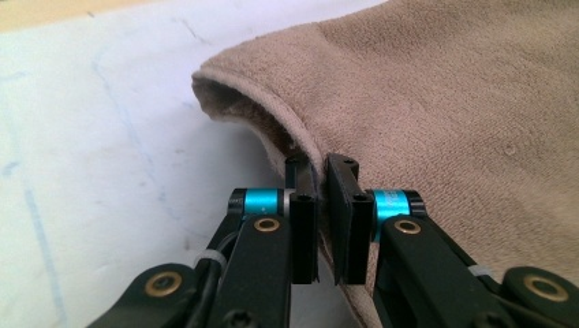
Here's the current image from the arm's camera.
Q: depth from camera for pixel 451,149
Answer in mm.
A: roughly 166 mm
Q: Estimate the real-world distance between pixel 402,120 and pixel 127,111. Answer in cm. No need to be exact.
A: roughly 16 cm
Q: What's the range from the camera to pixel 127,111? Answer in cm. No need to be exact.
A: roughly 18 cm
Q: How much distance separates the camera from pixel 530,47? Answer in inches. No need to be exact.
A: roughly 8 in
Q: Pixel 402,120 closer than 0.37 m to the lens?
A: yes
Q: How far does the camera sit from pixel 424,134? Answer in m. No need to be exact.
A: roughly 0.17 m
